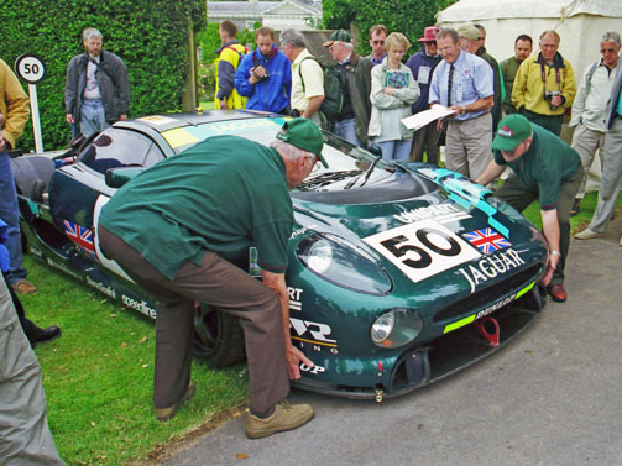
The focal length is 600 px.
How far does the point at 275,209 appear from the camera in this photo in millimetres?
2495

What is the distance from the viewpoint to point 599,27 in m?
7.16

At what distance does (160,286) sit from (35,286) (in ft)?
8.58

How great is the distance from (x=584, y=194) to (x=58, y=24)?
7.67 m

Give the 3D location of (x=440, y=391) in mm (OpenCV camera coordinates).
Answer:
(671, 818, 3103)

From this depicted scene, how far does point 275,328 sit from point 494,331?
1446mm

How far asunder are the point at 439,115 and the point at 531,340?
2582 millimetres

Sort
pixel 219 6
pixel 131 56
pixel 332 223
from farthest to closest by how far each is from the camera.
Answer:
1. pixel 219 6
2. pixel 131 56
3. pixel 332 223

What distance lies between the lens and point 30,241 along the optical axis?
17.0ft

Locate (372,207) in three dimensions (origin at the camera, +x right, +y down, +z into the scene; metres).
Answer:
(0.36, -0.15, 3.54)

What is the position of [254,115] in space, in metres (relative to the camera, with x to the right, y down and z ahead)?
(-0.41, -0.86, 4.41)

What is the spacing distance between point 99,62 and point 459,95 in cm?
440

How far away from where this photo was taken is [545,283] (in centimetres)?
385

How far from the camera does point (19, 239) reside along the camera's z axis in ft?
14.7

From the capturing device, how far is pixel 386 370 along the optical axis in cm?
286

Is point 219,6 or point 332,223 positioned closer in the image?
point 332,223

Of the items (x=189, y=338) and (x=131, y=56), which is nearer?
(x=189, y=338)

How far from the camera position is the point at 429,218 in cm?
353

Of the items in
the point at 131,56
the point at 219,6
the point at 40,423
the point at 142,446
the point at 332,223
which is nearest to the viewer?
the point at 40,423

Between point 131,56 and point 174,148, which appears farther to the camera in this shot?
point 131,56

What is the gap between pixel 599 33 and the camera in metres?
7.19

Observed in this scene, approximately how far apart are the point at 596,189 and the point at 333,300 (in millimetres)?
5905

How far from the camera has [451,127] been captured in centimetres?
598
